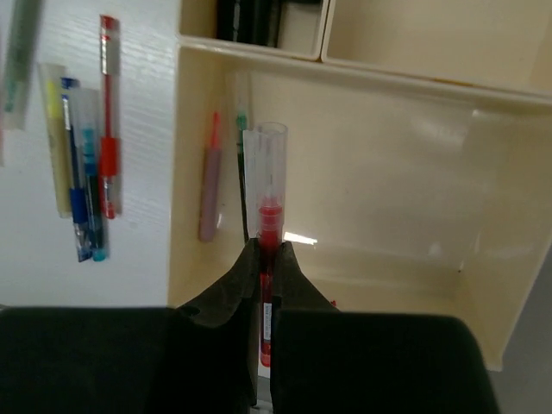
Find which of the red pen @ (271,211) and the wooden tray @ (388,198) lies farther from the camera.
wooden tray

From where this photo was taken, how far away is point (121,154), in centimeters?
26.3

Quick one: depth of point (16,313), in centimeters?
3.4

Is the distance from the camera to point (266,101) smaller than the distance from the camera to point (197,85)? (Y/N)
N

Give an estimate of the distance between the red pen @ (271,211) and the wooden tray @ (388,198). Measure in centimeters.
15.9

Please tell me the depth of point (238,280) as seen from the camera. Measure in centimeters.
9.7

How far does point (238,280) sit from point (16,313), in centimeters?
6.6

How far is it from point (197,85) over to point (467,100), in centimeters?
18.2

